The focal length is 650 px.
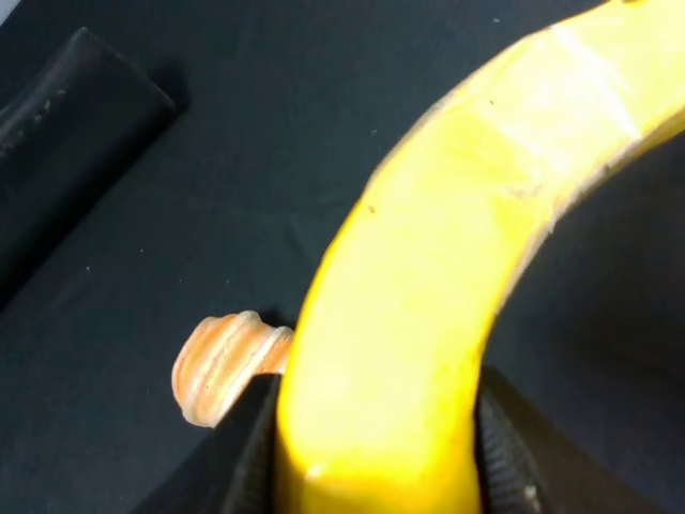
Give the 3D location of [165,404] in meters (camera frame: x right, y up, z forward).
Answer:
(-0.094, -0.080, 0.348)

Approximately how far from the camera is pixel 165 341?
35.2 centimetres

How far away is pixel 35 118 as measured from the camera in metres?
0.313

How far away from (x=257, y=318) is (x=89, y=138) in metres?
0.131

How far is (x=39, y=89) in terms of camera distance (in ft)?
1.022

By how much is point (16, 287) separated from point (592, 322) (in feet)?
1.012

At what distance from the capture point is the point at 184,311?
1.145ft

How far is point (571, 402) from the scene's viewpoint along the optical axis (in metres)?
0.282

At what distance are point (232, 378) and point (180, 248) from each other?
0.310 feet

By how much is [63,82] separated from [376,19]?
16.7 centimetres

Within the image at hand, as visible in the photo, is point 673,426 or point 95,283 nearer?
point 673,426

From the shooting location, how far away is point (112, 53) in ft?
1.072

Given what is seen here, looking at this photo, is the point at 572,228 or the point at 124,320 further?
the point at 124,320

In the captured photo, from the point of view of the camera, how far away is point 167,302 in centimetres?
35.4

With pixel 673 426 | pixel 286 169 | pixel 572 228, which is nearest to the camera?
pixel 673 426

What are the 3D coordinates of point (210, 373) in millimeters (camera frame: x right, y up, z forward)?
(-59, -54, 293)

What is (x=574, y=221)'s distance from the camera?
0.308 metres
